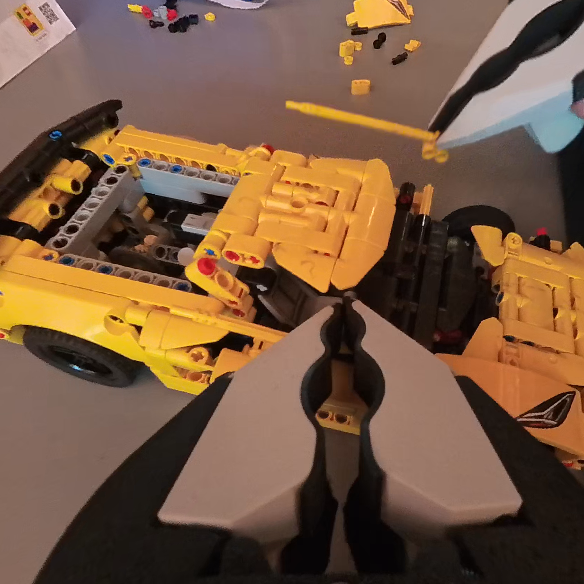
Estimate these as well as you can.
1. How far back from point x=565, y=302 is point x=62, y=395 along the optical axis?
Estimated 4.3 cm.
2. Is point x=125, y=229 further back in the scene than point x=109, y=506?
Yes
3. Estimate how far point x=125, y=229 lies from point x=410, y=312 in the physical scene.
Roughly 14.7 cm in a straight line.
